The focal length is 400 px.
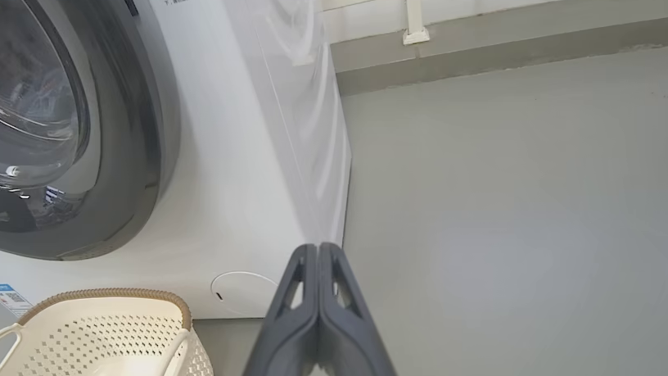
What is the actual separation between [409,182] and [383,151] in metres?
0.11

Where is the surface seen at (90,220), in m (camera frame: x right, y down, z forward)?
(-0.240, 0.033, 0.373)

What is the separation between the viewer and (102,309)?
1.672 feet

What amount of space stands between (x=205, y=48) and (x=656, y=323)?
542 millimetres

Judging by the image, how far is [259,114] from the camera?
0.34 m

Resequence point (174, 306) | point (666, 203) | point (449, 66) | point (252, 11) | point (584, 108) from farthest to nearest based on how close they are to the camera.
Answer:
point (449, 66) > point (584, 108) > point (666, 203) > point (174, 306) > point (252, 11)

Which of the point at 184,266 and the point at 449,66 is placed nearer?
the point at 184,266

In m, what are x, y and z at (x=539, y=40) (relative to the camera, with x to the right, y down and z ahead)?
(0.456, -0.328, 0.911)

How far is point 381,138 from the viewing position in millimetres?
848

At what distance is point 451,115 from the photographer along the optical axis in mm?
860

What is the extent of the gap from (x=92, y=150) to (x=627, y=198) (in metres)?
0.69

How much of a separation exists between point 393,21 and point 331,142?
593mm

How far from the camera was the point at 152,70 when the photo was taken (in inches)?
11.28

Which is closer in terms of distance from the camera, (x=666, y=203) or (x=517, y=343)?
(x=517, y=343)

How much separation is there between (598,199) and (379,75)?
54.4 centimetres

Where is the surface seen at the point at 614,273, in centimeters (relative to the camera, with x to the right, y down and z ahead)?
(34.7, 10.6, 50.8)

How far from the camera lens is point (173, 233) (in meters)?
0.45

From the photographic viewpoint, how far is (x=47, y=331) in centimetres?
50.7

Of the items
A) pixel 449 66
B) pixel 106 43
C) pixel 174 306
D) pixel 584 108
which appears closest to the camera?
pixel 106 43

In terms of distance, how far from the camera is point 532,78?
902mm

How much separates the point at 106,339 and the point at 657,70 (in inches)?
44.06

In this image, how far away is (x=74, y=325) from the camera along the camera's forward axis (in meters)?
0.53

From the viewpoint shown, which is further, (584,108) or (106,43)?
(584,108)
